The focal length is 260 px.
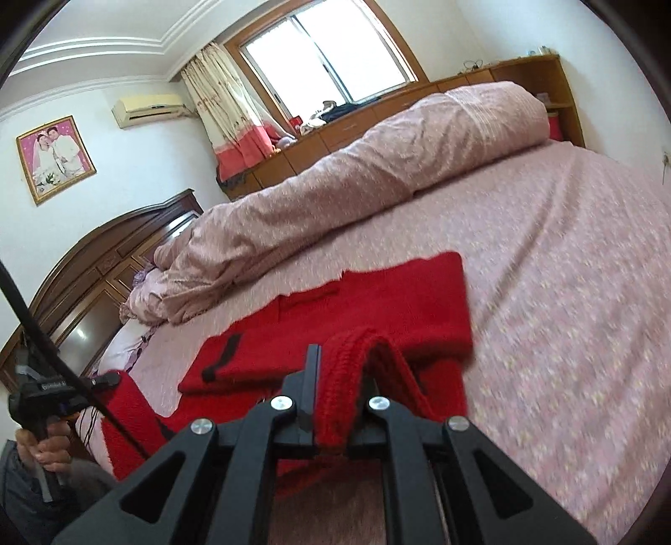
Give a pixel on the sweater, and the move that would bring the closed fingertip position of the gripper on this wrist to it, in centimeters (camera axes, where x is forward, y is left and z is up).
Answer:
[403,302], offset (13.4, -8.2, 2.0)

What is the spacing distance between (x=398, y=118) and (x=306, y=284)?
50.8 cm

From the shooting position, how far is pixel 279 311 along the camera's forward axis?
43.8 centimetres

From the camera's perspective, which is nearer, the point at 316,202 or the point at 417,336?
the point at 417,336

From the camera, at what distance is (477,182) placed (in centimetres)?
43.1

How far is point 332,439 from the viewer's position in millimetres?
67

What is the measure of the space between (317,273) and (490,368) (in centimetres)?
36.9

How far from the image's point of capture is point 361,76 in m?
1.93

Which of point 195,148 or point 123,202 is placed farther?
point 195,148

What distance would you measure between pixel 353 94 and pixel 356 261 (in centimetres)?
252.5

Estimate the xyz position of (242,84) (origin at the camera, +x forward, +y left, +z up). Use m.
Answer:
(1.942, 0.847, 2.095)

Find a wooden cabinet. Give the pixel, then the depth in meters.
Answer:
[378,113], 1.750 meters

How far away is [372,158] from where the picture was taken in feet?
1.66

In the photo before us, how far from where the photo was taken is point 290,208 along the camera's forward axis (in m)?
0.56

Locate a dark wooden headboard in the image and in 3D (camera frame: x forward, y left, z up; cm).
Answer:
(105,260), at (116.1, 135.9, 16.2)

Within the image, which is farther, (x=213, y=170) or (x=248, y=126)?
(x=213, y=170)

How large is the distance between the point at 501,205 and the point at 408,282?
0.24 meters

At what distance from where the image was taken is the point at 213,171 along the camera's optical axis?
234.6 cm

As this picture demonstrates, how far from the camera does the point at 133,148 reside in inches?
57.51

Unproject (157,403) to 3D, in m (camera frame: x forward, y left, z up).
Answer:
(0.424, 0.356, -0.249)
